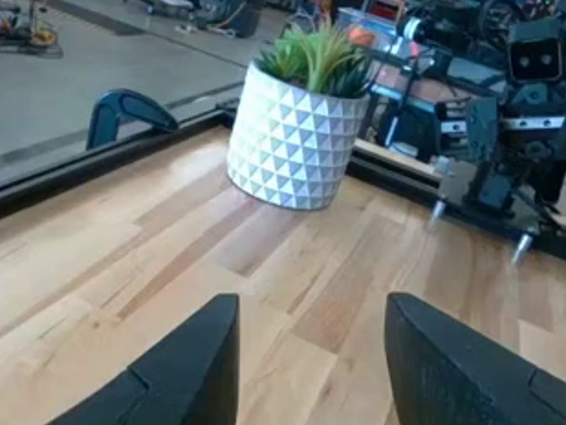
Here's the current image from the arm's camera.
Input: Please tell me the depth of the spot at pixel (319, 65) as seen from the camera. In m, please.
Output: 0.59
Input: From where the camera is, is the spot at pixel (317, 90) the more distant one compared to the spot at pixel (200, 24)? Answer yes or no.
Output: no
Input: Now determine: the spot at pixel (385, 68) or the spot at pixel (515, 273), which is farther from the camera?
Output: spot at pixel (385, 68)
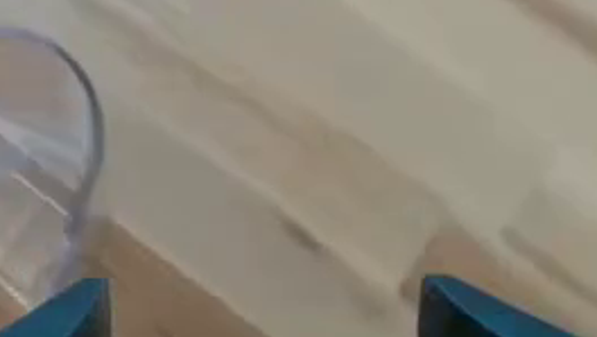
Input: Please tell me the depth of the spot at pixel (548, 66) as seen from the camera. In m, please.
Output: 0.33
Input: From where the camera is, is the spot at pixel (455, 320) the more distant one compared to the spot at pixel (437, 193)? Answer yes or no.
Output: no
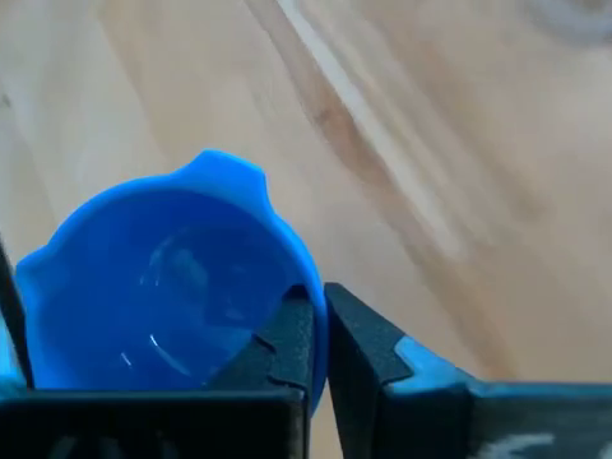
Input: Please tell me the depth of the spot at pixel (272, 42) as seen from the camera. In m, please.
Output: 0.20
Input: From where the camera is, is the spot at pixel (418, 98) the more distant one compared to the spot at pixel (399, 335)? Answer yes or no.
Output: yes
